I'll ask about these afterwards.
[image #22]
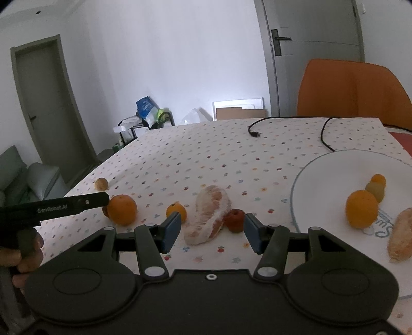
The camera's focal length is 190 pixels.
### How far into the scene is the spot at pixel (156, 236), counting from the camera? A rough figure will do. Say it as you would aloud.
ten centimetres

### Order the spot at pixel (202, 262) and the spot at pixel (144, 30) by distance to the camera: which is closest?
the spot at pixel (202, 262)

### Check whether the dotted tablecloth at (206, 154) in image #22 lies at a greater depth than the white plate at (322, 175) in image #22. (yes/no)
yes

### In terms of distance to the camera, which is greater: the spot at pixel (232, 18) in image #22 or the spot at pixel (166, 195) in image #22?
the spot at pixel (232, 18) in image #22

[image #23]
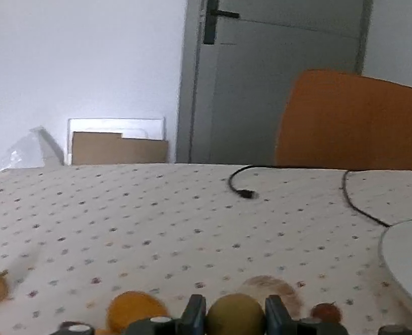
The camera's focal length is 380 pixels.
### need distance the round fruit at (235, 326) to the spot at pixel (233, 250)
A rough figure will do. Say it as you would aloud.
twenty-three centimetres

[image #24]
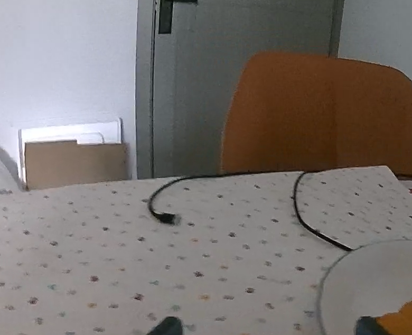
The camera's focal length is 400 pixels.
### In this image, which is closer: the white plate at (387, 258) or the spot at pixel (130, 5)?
the white plate at (387, 258)

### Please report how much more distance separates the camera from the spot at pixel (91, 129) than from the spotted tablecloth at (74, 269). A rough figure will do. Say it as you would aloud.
one hundred thirty centimetres

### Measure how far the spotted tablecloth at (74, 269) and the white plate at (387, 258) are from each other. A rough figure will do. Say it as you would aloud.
twenty-seven centimetres

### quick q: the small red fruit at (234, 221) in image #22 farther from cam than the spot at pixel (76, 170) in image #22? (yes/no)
no

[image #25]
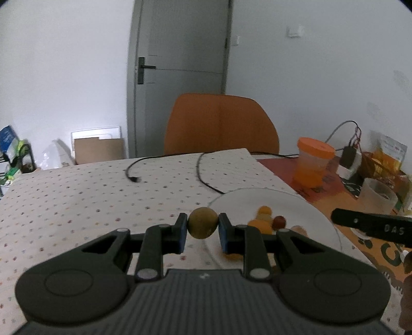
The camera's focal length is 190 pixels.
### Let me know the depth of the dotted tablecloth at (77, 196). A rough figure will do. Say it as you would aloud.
thirty-one centimetres

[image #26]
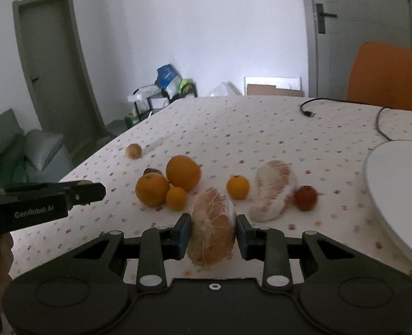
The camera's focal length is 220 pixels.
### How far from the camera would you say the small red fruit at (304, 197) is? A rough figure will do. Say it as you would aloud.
nineteen centimetres

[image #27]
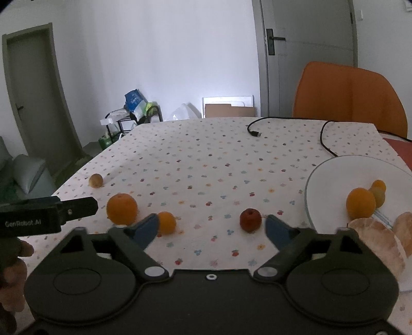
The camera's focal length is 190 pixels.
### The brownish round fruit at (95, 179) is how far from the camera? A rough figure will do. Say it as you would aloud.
twenty-nine centimetres

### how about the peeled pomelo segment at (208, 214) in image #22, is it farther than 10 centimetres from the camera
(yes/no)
yes

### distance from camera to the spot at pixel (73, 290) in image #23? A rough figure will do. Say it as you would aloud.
twenty-nine centimetres

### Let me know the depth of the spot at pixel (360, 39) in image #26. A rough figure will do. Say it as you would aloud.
one hundred four centimetres

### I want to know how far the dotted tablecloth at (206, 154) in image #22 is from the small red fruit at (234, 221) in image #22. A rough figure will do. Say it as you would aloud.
nineteen centimetres

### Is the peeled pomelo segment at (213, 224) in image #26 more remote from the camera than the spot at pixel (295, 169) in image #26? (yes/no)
no

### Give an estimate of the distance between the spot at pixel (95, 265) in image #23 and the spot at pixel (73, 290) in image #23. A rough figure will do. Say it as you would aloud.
four centimetres

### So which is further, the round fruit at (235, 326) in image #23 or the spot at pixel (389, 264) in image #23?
the spot at pixel (389, 264) in image #23

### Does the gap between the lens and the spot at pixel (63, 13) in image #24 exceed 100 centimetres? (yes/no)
yes

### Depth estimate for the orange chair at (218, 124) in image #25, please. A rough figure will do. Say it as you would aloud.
seventy-five centimetres

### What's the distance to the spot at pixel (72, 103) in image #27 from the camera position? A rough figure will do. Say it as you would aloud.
two hundred six centimetres

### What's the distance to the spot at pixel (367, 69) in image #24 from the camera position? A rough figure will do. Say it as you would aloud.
seventy-five centimetres

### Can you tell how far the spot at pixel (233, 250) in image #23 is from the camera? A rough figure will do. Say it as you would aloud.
thirty-six centimetres

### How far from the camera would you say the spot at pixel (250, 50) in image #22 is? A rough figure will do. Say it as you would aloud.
one hundred thirty-six centimetres

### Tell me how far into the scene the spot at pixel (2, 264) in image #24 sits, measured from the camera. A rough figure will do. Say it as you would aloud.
thirty-three centimetres

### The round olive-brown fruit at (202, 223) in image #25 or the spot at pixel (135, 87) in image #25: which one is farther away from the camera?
the spot at pixel (135, 87) in image #25

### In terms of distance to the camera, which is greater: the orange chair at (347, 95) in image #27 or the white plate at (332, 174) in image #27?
the orange chair

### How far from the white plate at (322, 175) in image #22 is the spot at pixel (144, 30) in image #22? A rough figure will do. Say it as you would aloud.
two hundred eight centimetres

